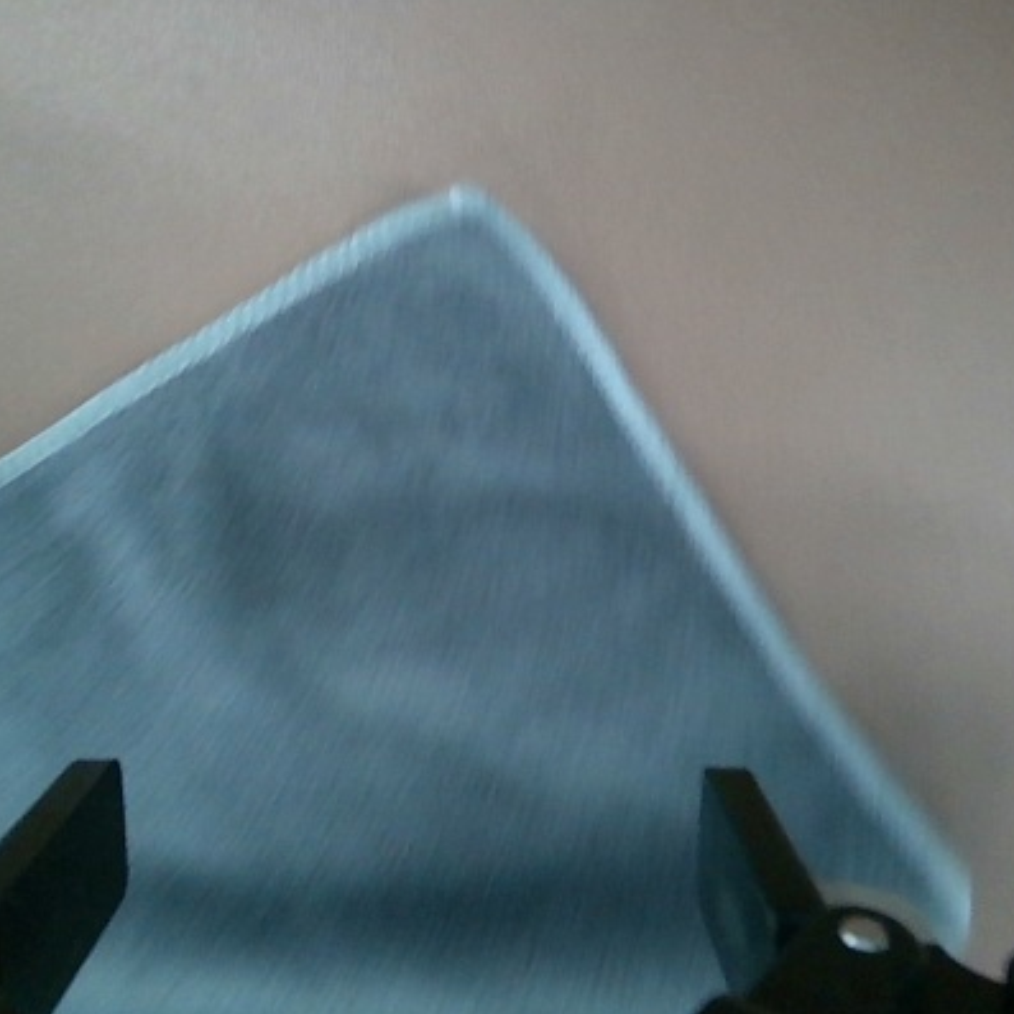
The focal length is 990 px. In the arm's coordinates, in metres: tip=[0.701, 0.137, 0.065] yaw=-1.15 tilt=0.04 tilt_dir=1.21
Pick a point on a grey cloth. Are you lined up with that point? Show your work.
Grey cloth: at (404, 619)
Spot straight below the gripper: (446, 662)
Offset right in the image ~ -0.010 m
Offset up in the image ~ 0.010 m
Image right, in the arm's axes = (cos(yaw), sin(yaw)) = (cos(-1.15), sin(-1.15)) = (0.408, -0.913)
Image up, in the arm's axes = (-sin(yaw), cos(yaw)) = (0.913, 0.408)
Move = offset right * image right + offset up * image up = -0.010 * (0.408, -0.913) + 0.010 * (0.913, 0.408) = (0.005, 0.013) m
Target = tip + move = (0.701, 0.137) + (0.005, 0.013) = (0.706, 0.150) m
Length of the move = sqrt(0.005**2 + 0.013**2) = 0.014 m
Lined up (within 0.02 m)? 0.014 < 0.02, so yes
